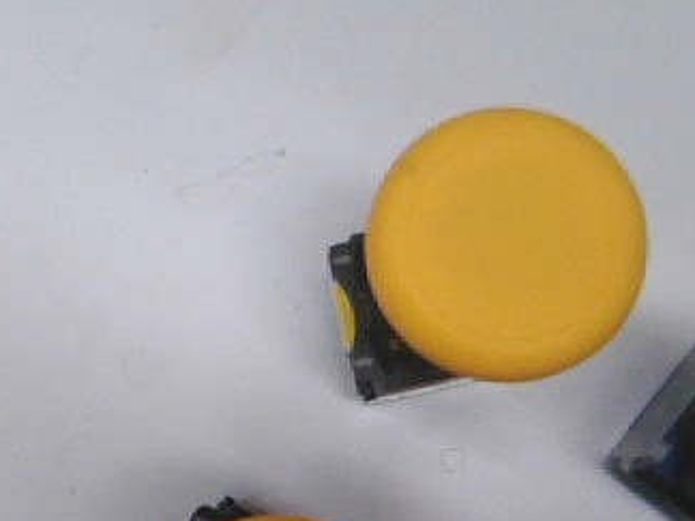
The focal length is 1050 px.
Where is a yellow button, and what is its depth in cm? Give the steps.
Pixel: (505, 234)
Edge pixels: (365, 245), (646, 245)
Apparent span = 646 − 365 = 281 px
Actual span ≈ 3.9 cm
Depth = focal length × actual span / apparent span = 1050 × 3.9 / 281 = 14.6 cm
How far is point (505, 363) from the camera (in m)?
0.147
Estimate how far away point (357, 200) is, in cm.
22.4
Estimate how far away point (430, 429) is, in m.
0.219
